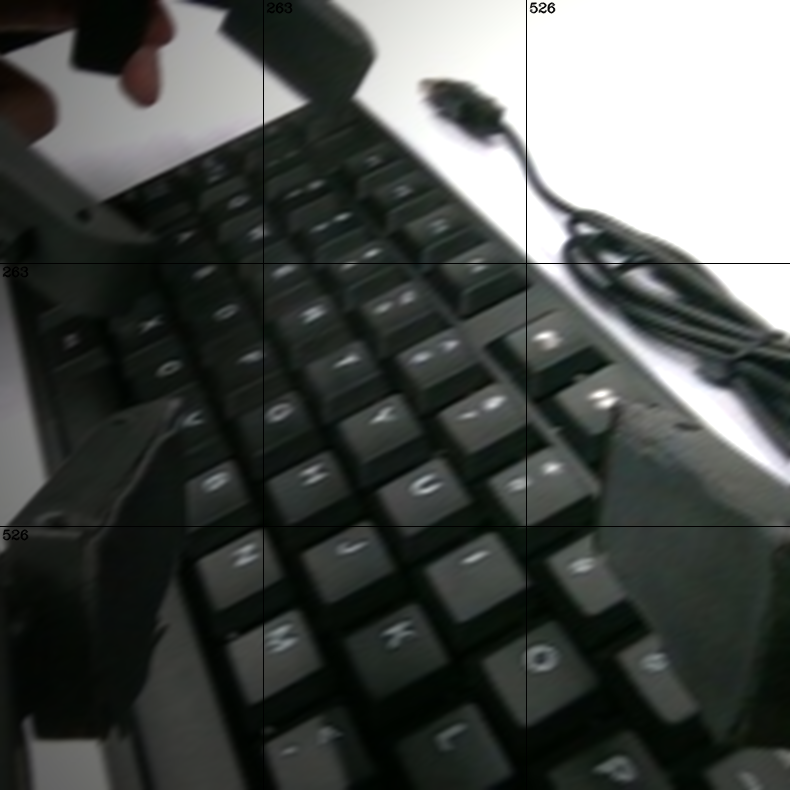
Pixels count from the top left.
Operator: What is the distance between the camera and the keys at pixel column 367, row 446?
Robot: Looks like 14.9 cm.
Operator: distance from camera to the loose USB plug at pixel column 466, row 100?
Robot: The camera is 23.9 cm from the loose USB plug at pixel column 466, row 100.
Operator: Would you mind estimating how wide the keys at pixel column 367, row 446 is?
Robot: I'd estimate 1.5 cm.
